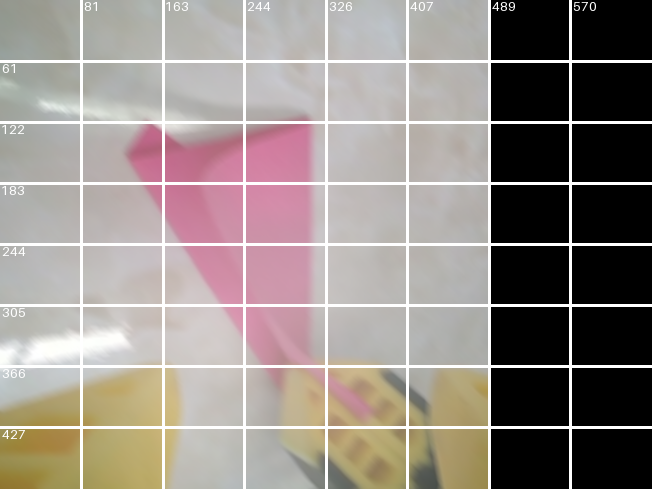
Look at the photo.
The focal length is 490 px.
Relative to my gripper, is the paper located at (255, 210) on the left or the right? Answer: Left
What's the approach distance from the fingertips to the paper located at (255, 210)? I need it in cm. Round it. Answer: 11 centimeters
